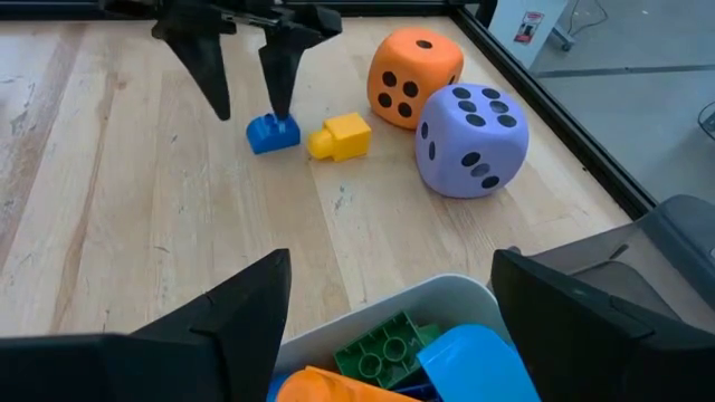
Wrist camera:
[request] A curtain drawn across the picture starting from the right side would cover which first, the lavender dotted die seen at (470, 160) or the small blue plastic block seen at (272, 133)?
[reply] the lavender dotted die
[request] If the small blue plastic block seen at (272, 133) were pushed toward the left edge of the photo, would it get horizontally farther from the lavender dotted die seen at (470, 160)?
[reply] yes
